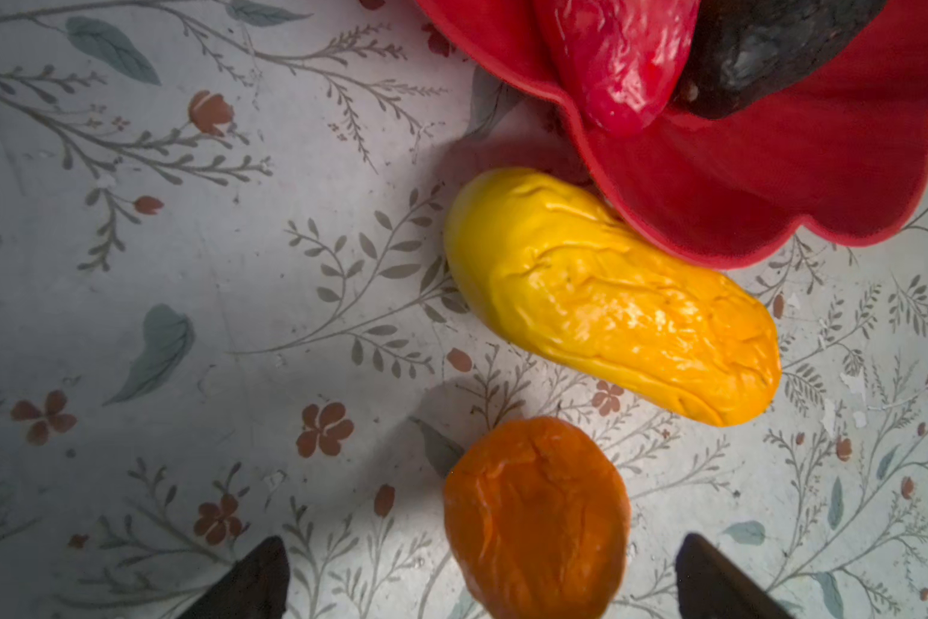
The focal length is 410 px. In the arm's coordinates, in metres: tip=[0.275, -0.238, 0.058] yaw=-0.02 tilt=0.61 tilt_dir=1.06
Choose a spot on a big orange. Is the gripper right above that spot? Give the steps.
Big orange: pixel (535, 490)
Where the gripper would land: (458, 530)
Gap right in the image ≈ 0.019 m
Gap up in the image ≈ 0.010 m
Image right, in the arm's axes = (cos(yaw), sin(yaw)) = (cos(-0.02), sin(-0.02)) = (1.000, -0.020)
Image up, in the arm's axes = (-sin(yaw), cos(yaw)) = (0.020, 1.000)
Move = gap right × image right + gap up × image up = 0.019 × (1.000, -0.020) + 0.010 × (0.020, 1.000) = (0.019, 0.010) m
Goal = tip + move = (0.275, -0.238) + (0.019, 0.010) = (0.294, -0.228) m
Length of the move = √(0.019² + 0.010²) = 0.021 m
Lined up (within 0.02 m)? 0.021 ≥ 0.02, so no
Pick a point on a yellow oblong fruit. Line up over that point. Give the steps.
Yellow oblong fruit: pixel (559, 274)
Where the gripper would land: (458, 530)
Gap right in the image ≈ 0.023 m
Gap up in the image ≈ 0.064 m
Image right, in the arm's axes = (cos(yaw), sin(yaw)) = (cos(-0.02), sin(-0.02)) = (1.000, -0.020)
Image up, in the arm's axes = (-sin(yaw), cos(yaw)) = (0.020, 1.000)
Move = gap right × image right + gap up × image up = 0.023 × (1.000, -0.020) + 0.064 × (0.020, 1.000) = (0.024, 0.064) m
Goal = tip + move = (0.275, -0.238) + (0.024, 0.064) = (0.299, -0.174) m
Length of the move = √(0.024² + 0.064²) = 0.068 m
Lined up already (within 0.02 m)? 0.068 ≥ 0.02, so no
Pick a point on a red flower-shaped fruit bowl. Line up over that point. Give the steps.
Red flower-shaped fruit bowl: pixel (819, 159)
Where the gripper would land: (458, 530)
Gap right in the image ≈ 0.142 m
Gap up in the image ≈ 0.114 m
Image right, in the arm's axes = (cos(yaw), sin(yaw)) = (cos(-0.02), sin(-0.02)) = (1.000, -0.020)
Image up, in the arm's axes = (-sin(yaw), cos(yaw)) = (0.020, 1.000)
Move = gap right × image right + gap up × image up = 0.142 × (1.000, -0.020) + 0.114 × (0.020, 1.000) = (0.144, 0.111) m
Goal = tip + move = (0.275, -0.238) + (0.144, 0.111) = (0.419, -0.127) m
Length of the move = √(0.144² + 0.111²) = 0.182 m
Lined up already (within 0.02 m)? 0.182 ≥ 0.02, so no
